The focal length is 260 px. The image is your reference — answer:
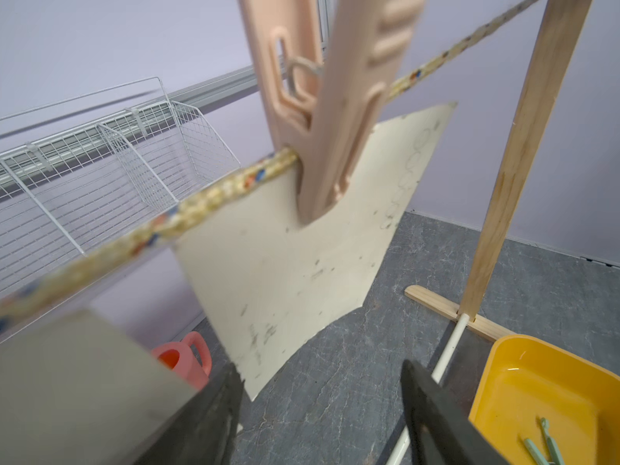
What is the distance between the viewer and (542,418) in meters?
0.345

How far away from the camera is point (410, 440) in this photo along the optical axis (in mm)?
71

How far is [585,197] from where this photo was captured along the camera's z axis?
0.512 meters

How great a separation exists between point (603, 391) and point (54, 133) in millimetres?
793

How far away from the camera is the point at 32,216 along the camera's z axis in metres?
0.372

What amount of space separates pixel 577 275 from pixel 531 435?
324 mm

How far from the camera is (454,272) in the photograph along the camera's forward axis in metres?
0.553

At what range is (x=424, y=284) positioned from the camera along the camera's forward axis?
1.785ft

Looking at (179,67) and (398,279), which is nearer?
(179,67)

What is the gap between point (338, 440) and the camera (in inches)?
14.87

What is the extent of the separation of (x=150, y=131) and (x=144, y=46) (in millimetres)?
117

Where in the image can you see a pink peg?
[326, 121]

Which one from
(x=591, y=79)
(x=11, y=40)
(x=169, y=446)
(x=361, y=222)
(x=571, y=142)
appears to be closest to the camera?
(x=169, y=446)

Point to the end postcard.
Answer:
(290,274)

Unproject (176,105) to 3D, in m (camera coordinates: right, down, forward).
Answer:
(-0.228, -0.204, 0.451)

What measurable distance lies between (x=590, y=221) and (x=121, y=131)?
2.913 ft

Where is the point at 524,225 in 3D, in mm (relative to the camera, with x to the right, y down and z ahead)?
(505, -16, 604)

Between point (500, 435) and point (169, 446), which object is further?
point (500, 435)

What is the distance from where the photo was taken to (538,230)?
59.3 cm
